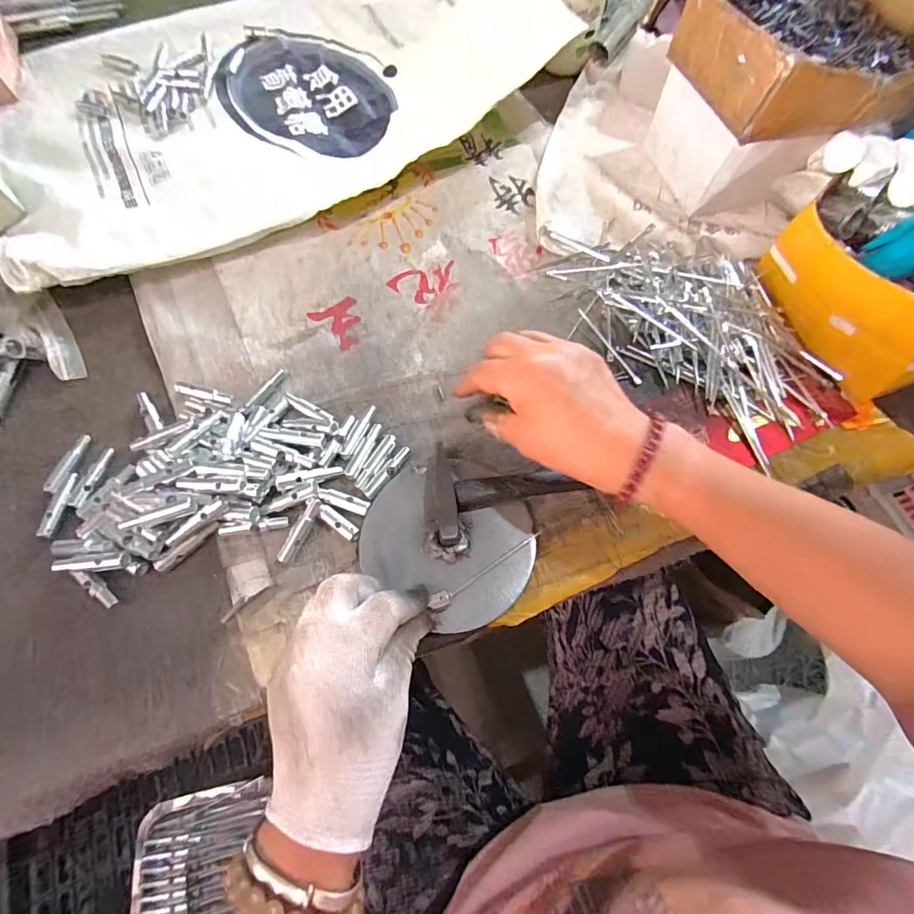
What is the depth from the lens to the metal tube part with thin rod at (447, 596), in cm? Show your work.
Opposite edges: (431, 609), (533, 534)
Actual size across the view ≈ 9.1 cm
Apparent size = √((533 - 431)² + (609 - 534)²) = 127 px
Focal length ≈ 470 px
Depth = focal length × actual size / apparent size = 470 × 9.1 / 127 = 33.7 cm
